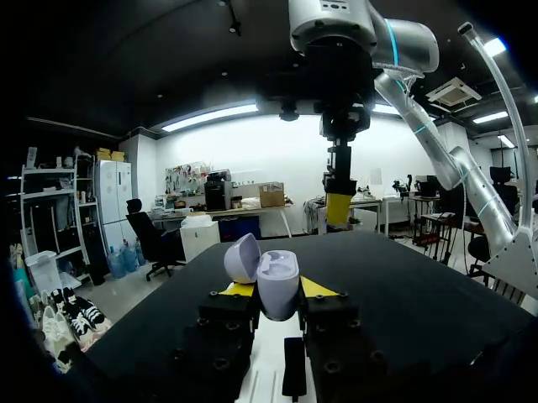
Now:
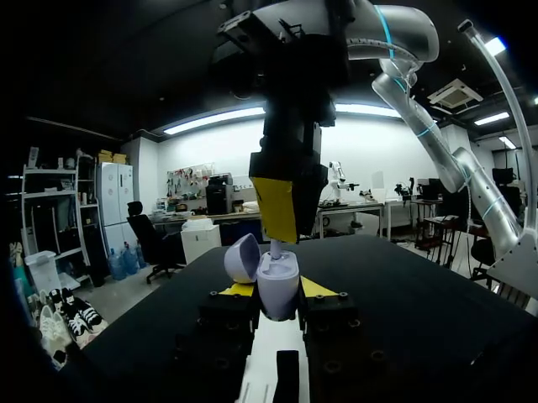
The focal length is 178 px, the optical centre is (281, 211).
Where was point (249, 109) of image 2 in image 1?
[246, 106]
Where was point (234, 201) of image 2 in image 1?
[232, 197]
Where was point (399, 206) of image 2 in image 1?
[397, 203]
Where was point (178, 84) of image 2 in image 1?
[176, 81]
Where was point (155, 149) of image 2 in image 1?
[153, 146]
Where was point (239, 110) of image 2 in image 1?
[237, 107]
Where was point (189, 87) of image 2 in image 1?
[187, 84]
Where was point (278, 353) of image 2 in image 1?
[285, 340]
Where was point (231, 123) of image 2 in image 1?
[229, 120]
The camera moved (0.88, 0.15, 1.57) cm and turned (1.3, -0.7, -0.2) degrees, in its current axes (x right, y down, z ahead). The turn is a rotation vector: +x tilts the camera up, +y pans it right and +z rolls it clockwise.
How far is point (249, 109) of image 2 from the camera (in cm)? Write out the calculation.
Same point in image 1: (246, 106)
Lens distortion: too large to triangulate
Depth ≈ 252.6 cm
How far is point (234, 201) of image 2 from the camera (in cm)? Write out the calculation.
Same point in image 1: (232, 197)
Lens distortion: small
Without the rotation = (232, 197) rotated by (-1.3, 0.7, 0.2) degrees = (234, 201)
Shift in x = 234 - 234 = 0 px, too small to triangulate
Depth ≈ 293.7 cm
